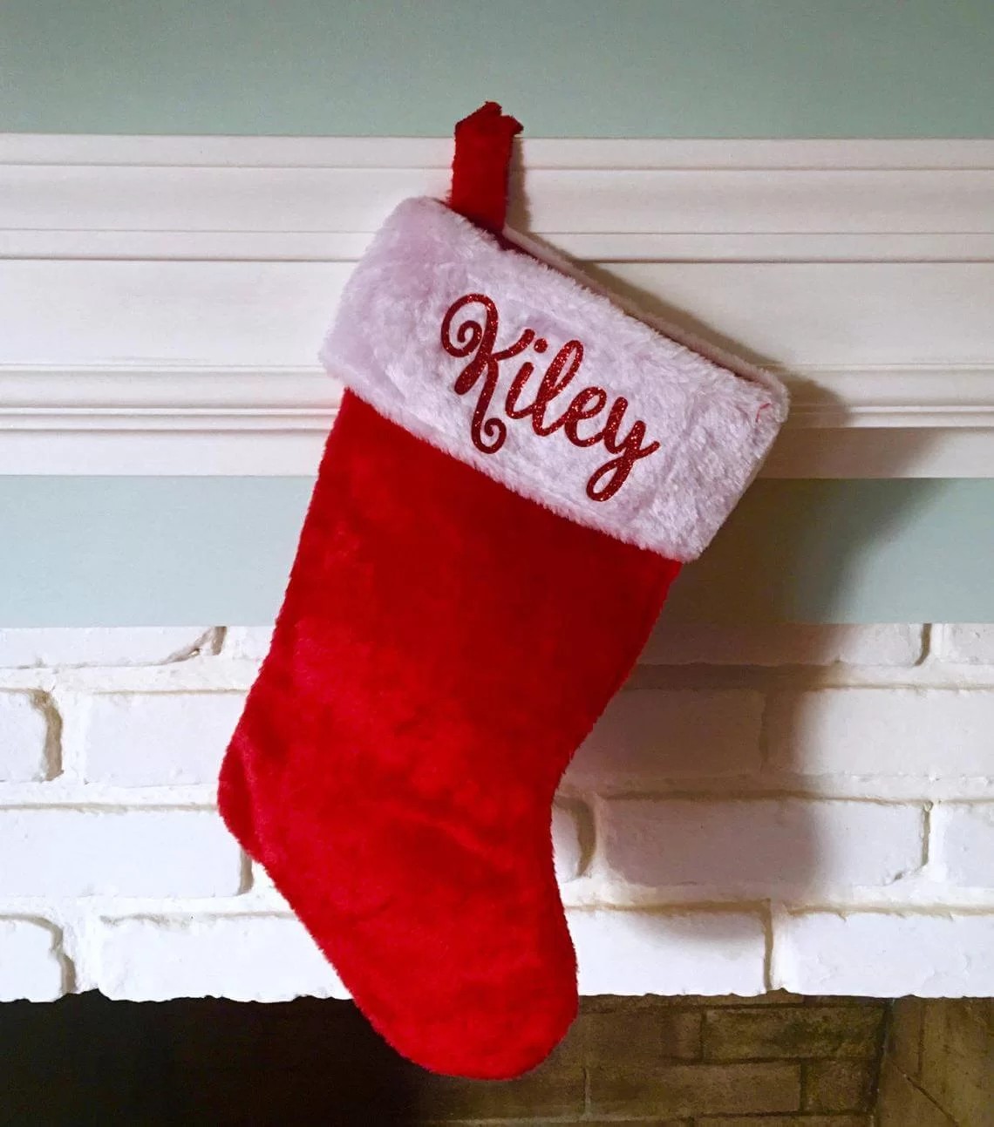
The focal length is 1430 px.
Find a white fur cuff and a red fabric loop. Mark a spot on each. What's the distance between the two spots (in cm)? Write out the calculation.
White fur cuff: at (551, 382), depth ~ 73.4 cm
Red fabric loop: at (482, 166), depth ~ 76.8 cm
Difference across the image ~ 12.5 cm
Depth difference = 76.8 - 73.4 = 3.4 cm
Total distance = sqrt(difference across the image**2 + depth difference**2) = sqrt(12.5**2 + 3.4**2) = 13.0 cm
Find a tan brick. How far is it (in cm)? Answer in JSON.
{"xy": [697, 1089], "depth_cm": 118.4}
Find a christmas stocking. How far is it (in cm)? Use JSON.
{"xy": [470, 611], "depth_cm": 75.9}
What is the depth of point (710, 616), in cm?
88.5
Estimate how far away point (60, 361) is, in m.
0.792
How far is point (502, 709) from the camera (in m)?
0.765
